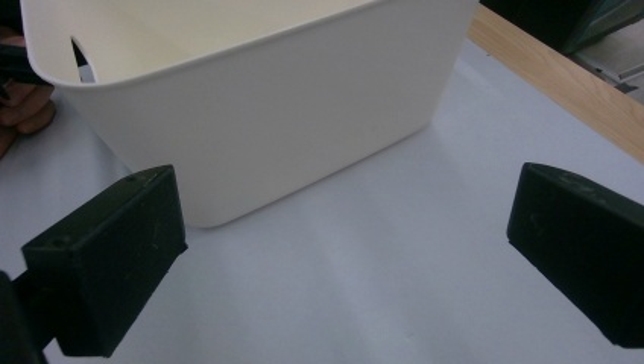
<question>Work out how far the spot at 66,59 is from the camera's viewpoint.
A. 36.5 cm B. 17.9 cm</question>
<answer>B. 17.9 cm</answer>
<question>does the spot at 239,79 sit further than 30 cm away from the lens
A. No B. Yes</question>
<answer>A. No</answer>
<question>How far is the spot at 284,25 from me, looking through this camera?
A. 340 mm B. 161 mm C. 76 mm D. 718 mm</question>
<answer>A. 340 mm</answer>
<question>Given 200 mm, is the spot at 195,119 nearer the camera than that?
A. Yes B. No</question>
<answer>A. Yes</answer>
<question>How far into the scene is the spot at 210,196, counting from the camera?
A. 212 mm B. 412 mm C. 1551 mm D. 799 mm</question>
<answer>A. 212 mm</answer>
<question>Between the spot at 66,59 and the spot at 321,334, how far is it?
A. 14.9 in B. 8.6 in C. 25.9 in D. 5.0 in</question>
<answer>B. 8.6 in</answer>
